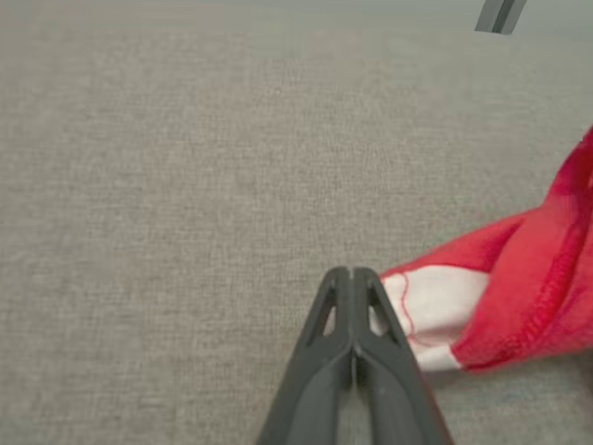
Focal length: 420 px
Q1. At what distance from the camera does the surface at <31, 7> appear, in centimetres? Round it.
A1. Estimated at 28 cm.

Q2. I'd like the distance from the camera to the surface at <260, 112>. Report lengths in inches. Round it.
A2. Its depth is about 8 in.

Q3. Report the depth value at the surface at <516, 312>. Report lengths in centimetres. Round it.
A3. 10 cm or so.

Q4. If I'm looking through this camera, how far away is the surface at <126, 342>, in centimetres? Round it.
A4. Maybe 13 cm.

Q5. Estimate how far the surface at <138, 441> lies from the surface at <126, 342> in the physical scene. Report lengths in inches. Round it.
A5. Looks like 1 in.

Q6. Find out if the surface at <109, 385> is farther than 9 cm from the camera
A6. yes

